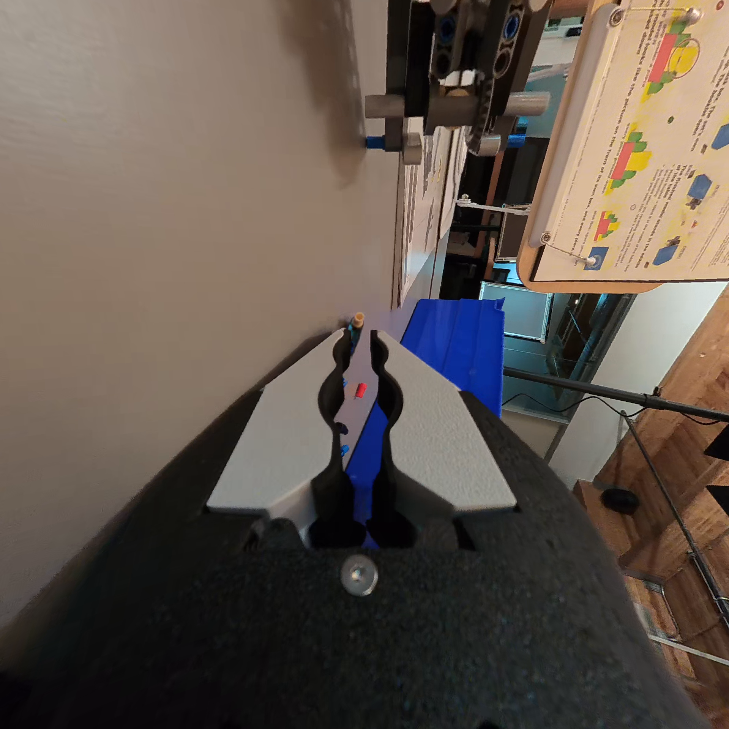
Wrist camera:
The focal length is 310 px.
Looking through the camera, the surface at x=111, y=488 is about 0.061 meters away.
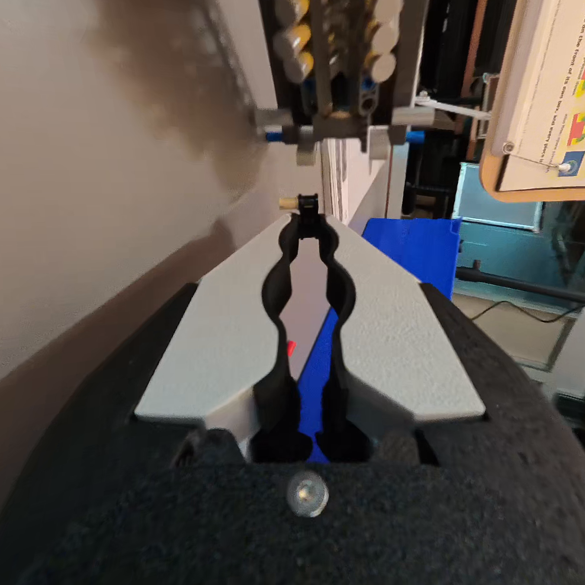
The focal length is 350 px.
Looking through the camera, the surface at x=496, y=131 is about 0.363 meters away.
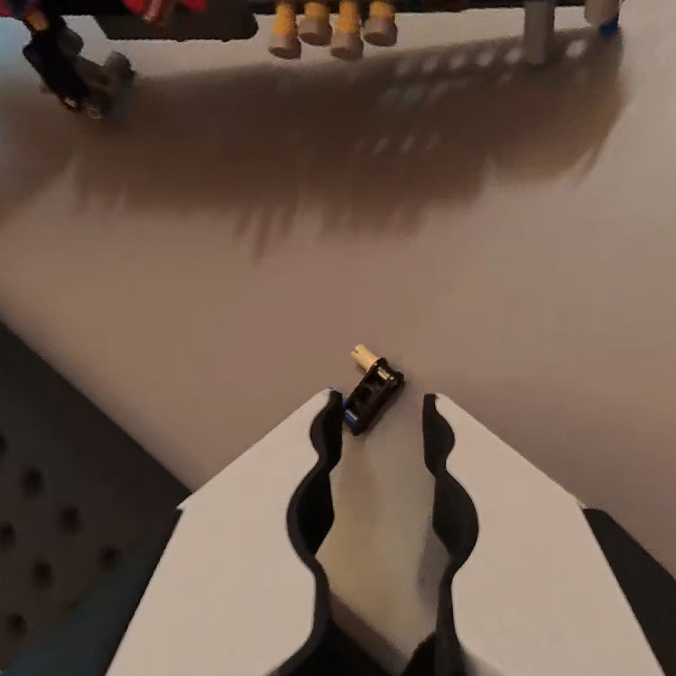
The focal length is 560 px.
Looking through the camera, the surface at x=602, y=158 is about 0.152 meters away.
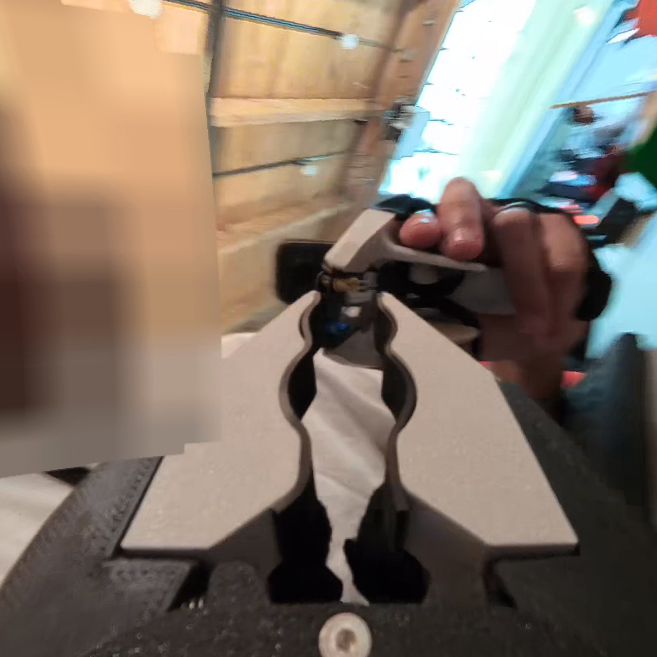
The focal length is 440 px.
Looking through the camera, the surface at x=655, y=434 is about 0.250 meters away.
